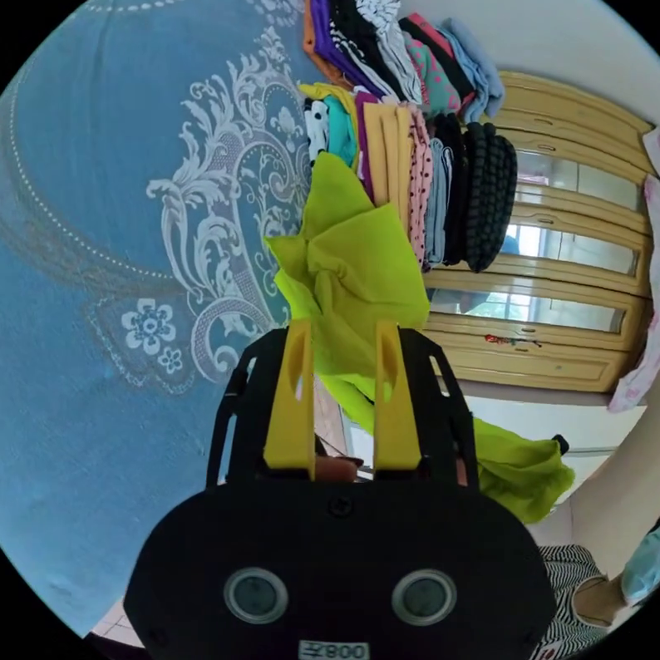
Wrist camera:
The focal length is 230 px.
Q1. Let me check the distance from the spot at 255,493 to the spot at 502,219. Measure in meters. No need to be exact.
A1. Looks like 0.77 m.

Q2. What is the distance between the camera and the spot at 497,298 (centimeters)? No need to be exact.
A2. The spot at 497,298 sits about 118 cm away.

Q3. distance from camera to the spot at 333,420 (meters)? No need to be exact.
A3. The depth is 2.33 m.

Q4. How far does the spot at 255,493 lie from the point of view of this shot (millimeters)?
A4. About 49 mm from the camera.

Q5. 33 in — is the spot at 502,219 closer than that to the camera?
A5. yes

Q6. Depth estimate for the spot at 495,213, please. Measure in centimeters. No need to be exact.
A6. Around 51 cm.

